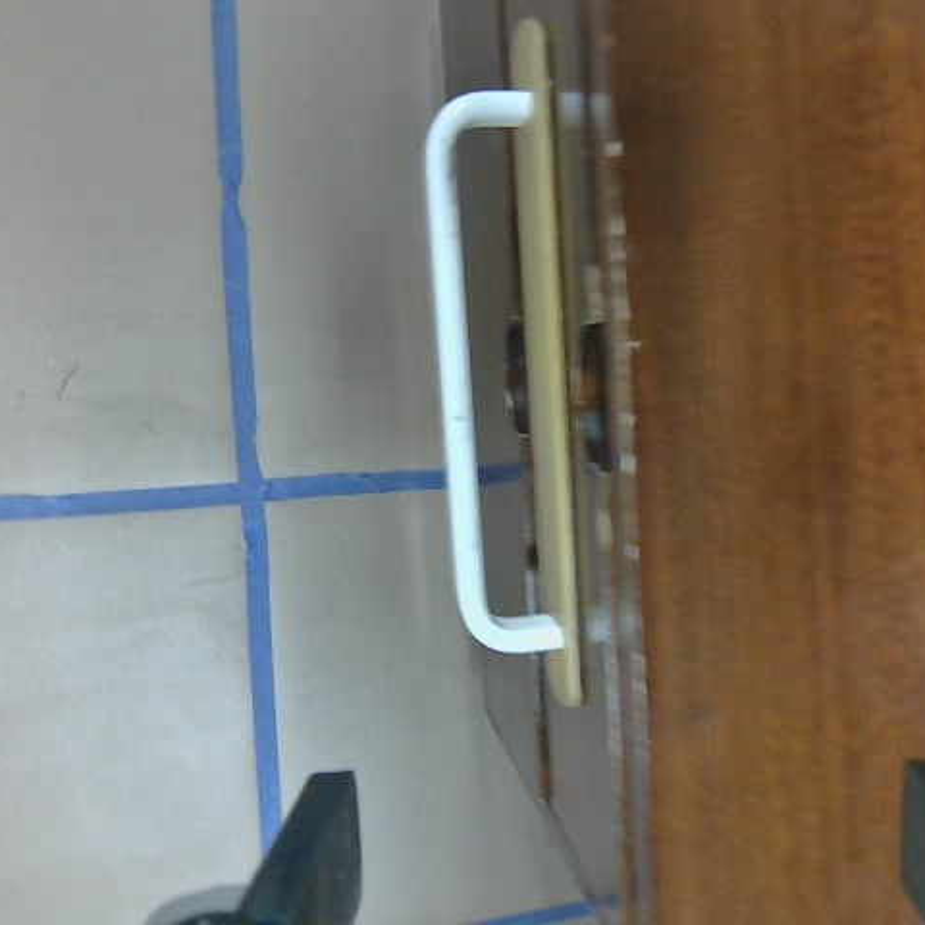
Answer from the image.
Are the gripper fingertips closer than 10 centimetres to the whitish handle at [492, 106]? Nope
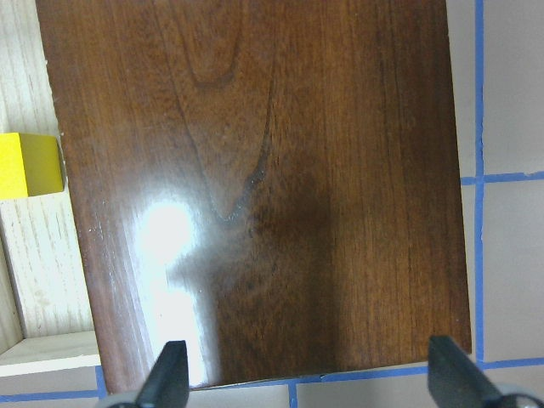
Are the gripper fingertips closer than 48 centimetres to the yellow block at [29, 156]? Yep
